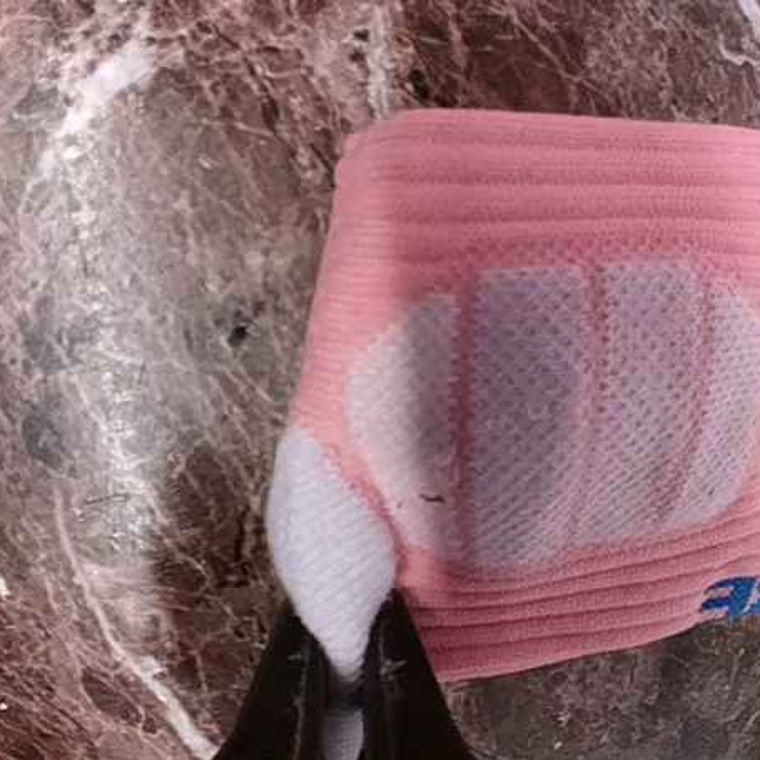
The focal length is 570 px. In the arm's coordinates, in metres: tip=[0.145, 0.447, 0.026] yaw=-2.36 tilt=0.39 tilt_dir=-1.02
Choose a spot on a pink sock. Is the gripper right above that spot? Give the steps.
Pink sock: pixel (590, 413)
Where the gripper would land: (337, 558)
Gap right in the picture ≈ 0.033 m
Gap up in the picture ≈ 0.029 m
Picture right, in the arm's axes = (cos(yaw), sin(yaw)) = (cos(-2.36), sin(-2.36)) = (-0.710, -0.704)
Picture up, in the arm's axes = (-sin(yaw), cos(yaw)) = (0.704, -0.710)
Move = gap right × picture right + gap up × picture up = 0.033 × (-0.710, -0.704) + 0.029 × (0.704, -0.710) = (-0.003, -0.044) m
New position = tip + move = (0.145, 0.447) + (-0.003, -0.044) = (0.142, 0.403) m
Distance to move = √((-0.003)² + (-0.044)²) = 0.044 m
Lined up (within 0.02 m)? 0.044 ≥ 0.02, so no
